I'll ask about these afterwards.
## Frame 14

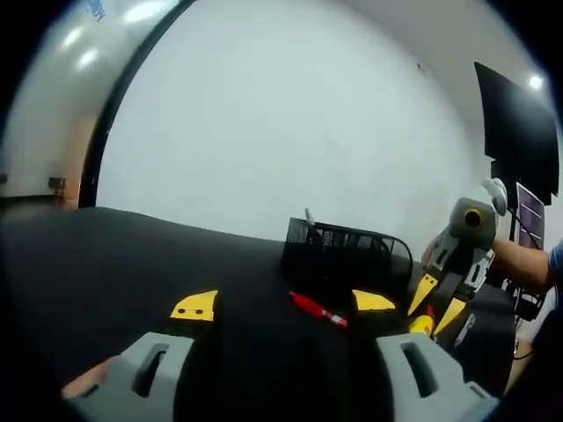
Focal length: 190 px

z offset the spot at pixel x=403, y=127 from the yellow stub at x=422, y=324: 71.1 cm
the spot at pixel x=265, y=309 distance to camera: 18.6 cm
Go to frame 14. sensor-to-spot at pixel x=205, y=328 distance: 7.0 cm
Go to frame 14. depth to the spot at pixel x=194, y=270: 24.2 cm
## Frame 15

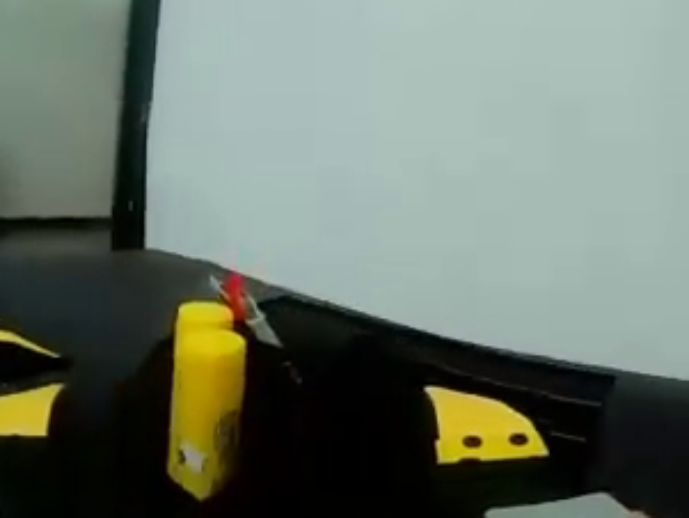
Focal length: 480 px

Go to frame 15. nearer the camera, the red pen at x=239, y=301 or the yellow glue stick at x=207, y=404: The yellow glue stick
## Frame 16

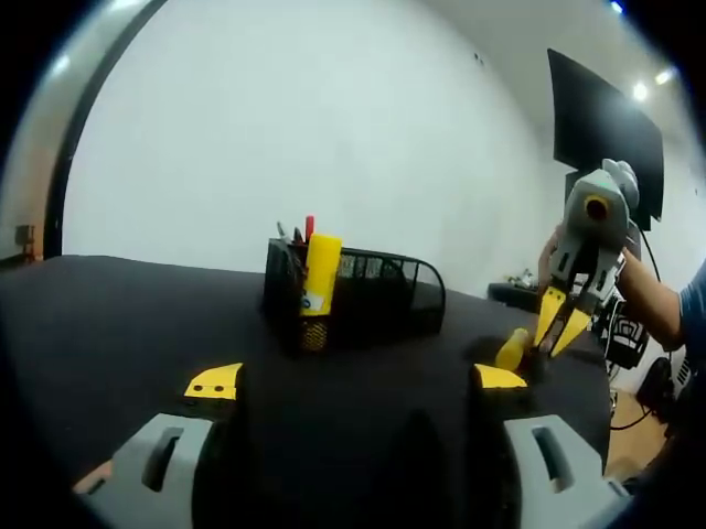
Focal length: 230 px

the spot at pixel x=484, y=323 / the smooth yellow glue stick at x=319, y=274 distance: 34.6 cm
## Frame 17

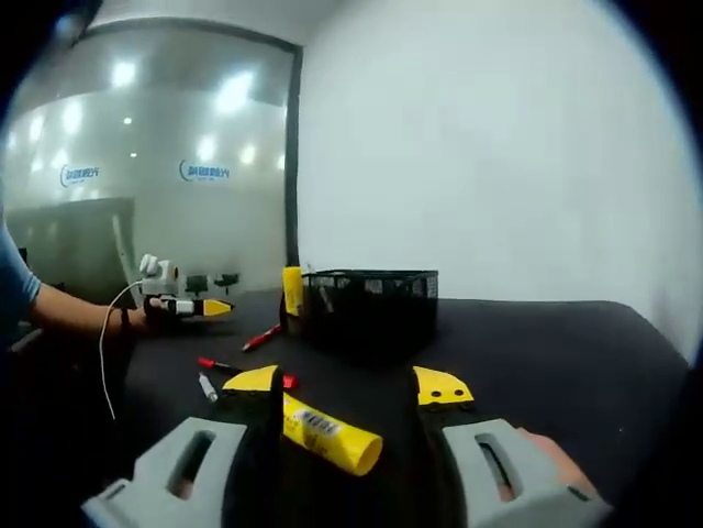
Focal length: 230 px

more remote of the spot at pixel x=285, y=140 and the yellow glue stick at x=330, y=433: The spot at pixel x=285, y=140
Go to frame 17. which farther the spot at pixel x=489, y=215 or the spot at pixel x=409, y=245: The spot at pixel x=409, y=245
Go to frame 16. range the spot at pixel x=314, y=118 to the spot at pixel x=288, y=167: 17.4 cm
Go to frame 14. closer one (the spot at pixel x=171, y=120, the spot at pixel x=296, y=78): The spot at pixel x=171, y=120
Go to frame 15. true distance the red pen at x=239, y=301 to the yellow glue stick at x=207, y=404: 6.3 cm
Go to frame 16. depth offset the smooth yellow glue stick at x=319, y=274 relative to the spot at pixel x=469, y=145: -74.2 cm
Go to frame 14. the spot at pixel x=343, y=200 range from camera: 72.2 cm
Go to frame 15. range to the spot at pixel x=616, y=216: 45.8 cm
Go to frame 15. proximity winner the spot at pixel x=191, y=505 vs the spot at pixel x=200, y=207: The spot at pixel x=191, y=505
